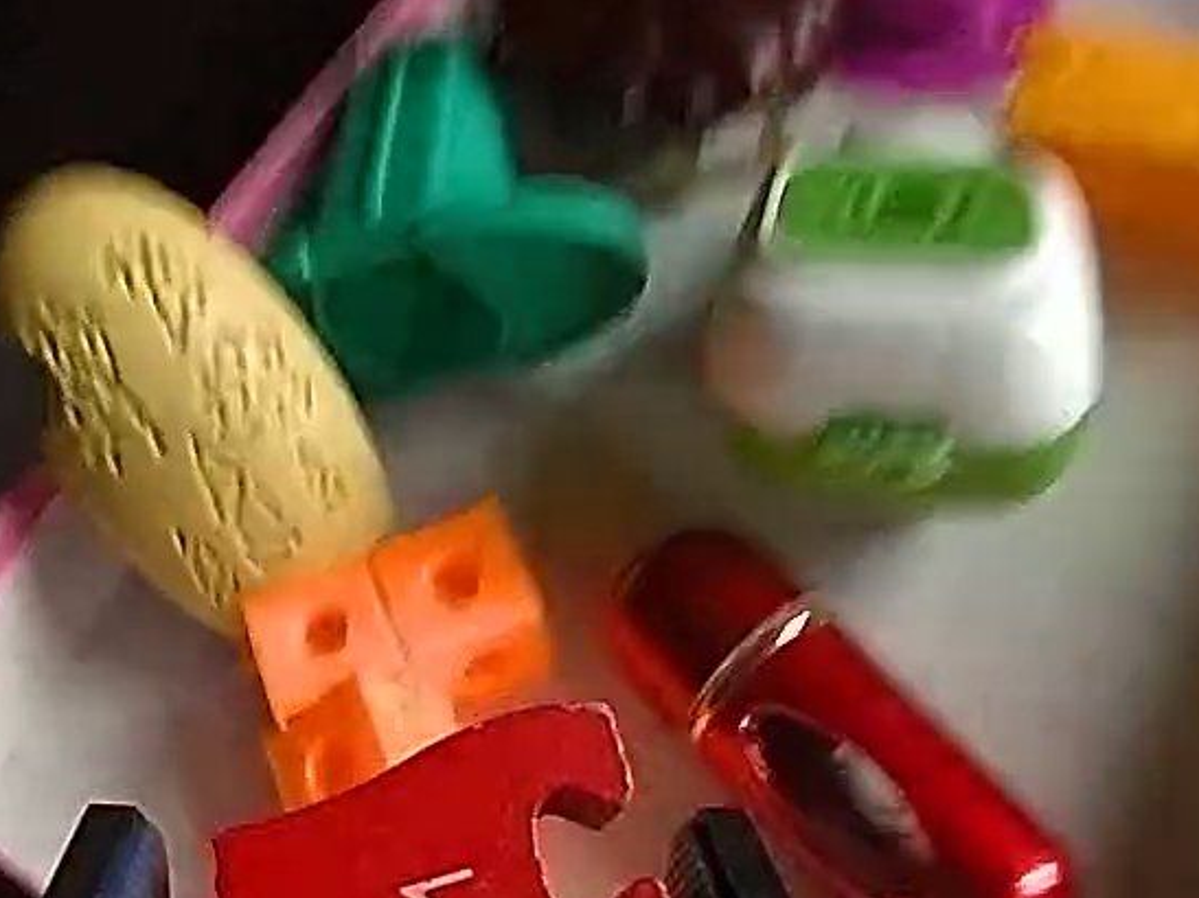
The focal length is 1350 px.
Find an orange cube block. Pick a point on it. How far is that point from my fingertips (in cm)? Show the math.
Where the fingertips would meet: at (424, 849), depth ≈ 12.9 cm
Orange cube block: at (472, 631), depth ≈ 18.8 cm
Ahead = object depth - fingertip depth = 18.8 - 12.9 = 5.9 cm
Right of the fingertips ≈ 0.7 cm
Down from the fingertips ≈ -1.5 cm
Total distance = sqrt(ahead^2 + right^2 + down^2) = sqrt(5.9^2 + 0.7^2 + (-1.5)^2) = 6.1 cm
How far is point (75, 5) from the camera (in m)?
0.368
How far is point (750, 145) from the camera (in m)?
0.244
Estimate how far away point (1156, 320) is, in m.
0.201
